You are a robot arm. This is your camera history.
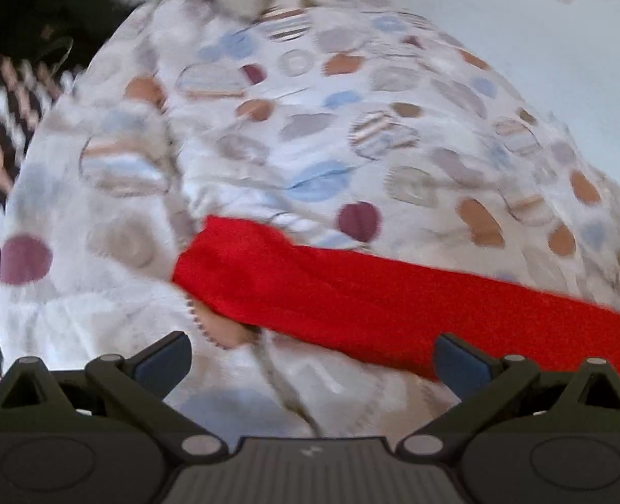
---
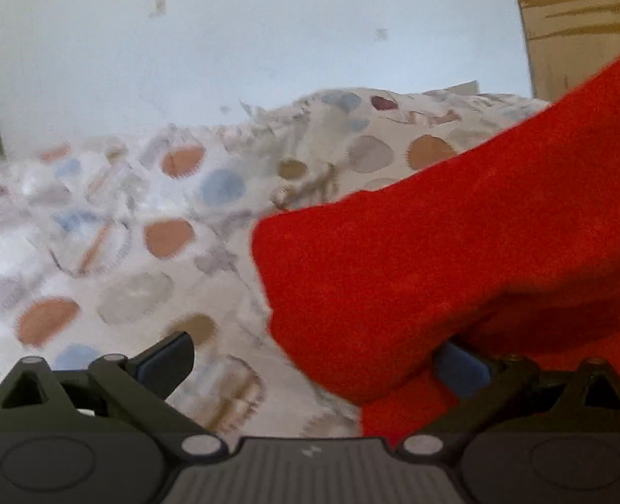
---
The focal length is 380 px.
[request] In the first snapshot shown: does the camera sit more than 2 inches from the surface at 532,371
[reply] Yep.
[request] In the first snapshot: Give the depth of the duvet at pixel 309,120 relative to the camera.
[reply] 15.8 inches.
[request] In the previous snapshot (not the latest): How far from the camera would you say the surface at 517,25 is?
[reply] 41.2 inches.
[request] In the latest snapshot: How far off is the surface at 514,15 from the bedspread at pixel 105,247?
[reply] 61.1 inches.
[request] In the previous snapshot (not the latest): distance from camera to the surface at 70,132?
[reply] 10.9 inches.
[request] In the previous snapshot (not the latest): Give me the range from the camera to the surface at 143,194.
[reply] 10.2 inches.
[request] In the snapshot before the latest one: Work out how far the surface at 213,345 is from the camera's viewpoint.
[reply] 7.4 inches.
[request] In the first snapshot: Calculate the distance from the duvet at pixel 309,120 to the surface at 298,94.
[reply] 2.5 inches.
